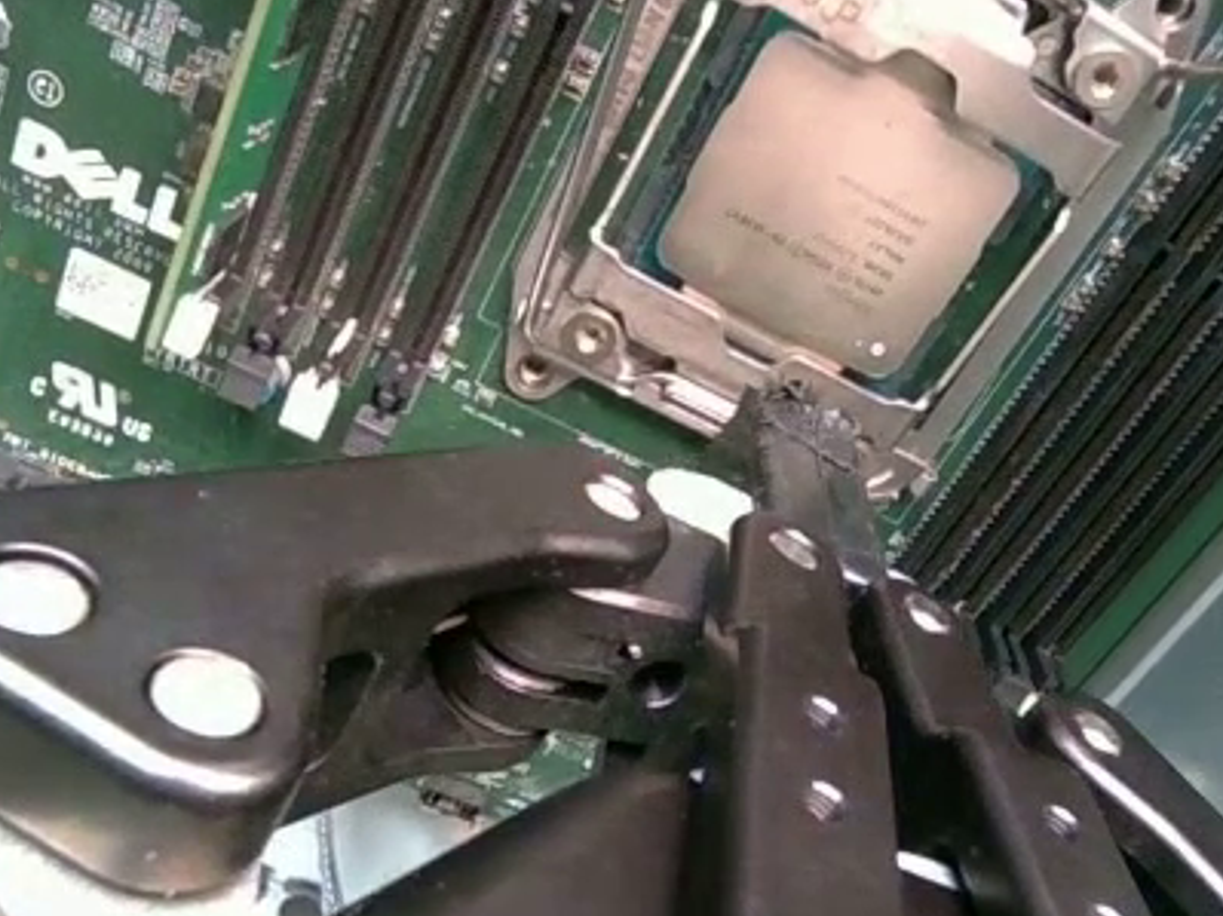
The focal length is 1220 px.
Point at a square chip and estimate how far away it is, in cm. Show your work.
Location: (835, 215)
Endpoints: (712, 131), (960, 283)
Apparent size = √((960 − 712)² + (283 − 131)²) = 291 px
Real size ≈ 4.3 cm
Depth = focal length × real size ÷ apparent size = 1220 × 4.3 ÷ 291 = 18.0 cm
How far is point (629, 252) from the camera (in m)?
0.184
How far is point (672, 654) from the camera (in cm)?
11.3
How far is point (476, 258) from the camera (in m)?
0.188
